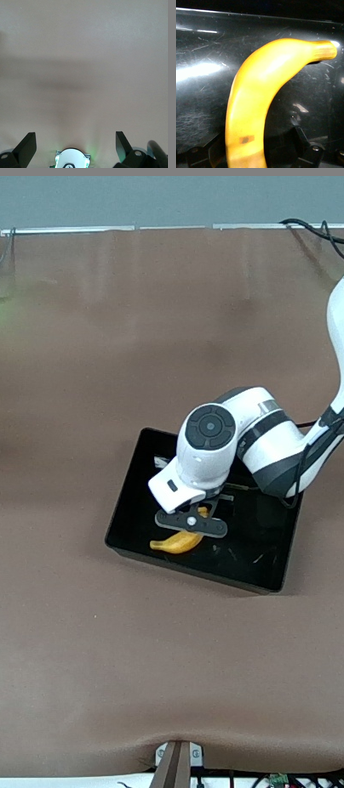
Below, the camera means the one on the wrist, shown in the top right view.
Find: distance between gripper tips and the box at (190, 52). Around 122 mm
